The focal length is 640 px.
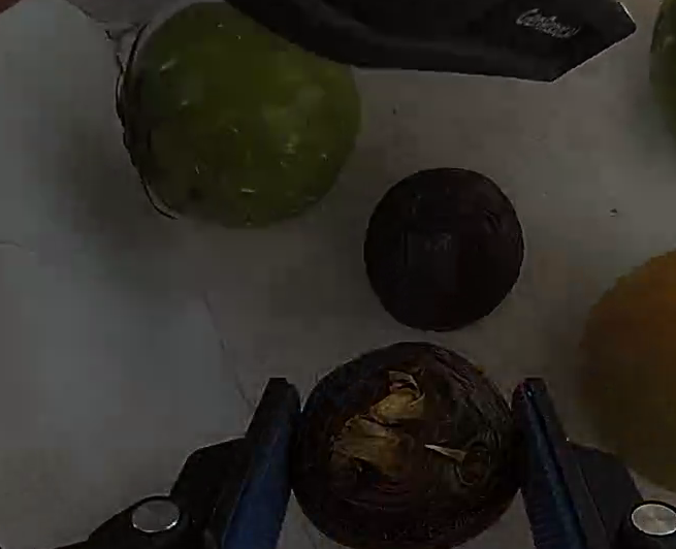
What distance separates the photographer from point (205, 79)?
0.494ft

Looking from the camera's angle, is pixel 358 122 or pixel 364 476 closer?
pixel 364 476

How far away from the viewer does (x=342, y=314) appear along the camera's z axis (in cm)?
18.0

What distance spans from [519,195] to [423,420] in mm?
87

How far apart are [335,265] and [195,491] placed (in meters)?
0.097

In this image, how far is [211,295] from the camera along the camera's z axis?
190 mm

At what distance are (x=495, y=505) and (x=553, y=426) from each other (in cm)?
1.8

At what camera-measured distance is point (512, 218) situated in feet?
0.541

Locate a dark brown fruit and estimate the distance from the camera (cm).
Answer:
[407,452], 10.5 cm

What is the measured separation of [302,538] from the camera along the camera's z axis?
17.5cm

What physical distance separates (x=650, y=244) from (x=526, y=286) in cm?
3.7

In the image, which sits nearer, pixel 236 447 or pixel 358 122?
pixel 236 447

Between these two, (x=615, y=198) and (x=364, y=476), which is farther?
(x=615, y=198)

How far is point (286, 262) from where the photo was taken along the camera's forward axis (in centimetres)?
18.5

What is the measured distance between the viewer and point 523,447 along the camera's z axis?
10.7cm

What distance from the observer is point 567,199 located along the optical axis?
0.167 metres

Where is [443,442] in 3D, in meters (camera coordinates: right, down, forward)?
(0.017, 0.029, 0.105)

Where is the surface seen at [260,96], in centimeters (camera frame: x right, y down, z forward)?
(-2.0, -4.3, 15.2)
